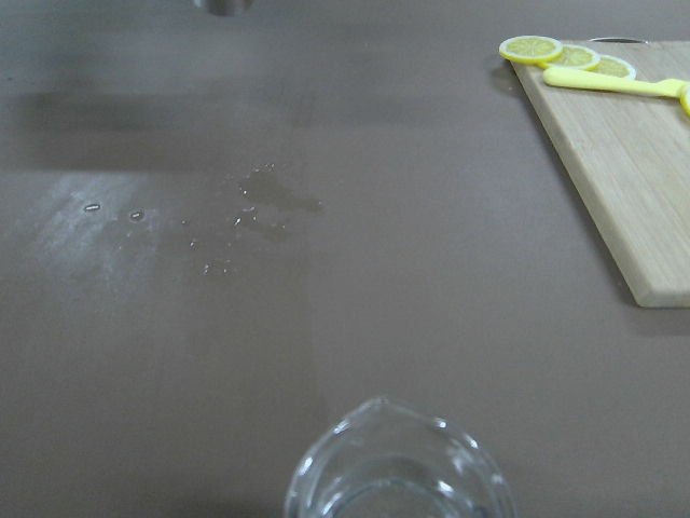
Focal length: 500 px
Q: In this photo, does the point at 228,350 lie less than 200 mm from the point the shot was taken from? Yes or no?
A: no
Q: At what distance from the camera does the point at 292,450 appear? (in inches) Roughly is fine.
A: 9 in
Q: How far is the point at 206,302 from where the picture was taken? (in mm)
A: 296 mm
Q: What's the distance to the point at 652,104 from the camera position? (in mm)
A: 424 mm
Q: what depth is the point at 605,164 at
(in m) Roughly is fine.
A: 0.36 m
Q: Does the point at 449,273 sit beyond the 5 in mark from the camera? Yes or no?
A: yes
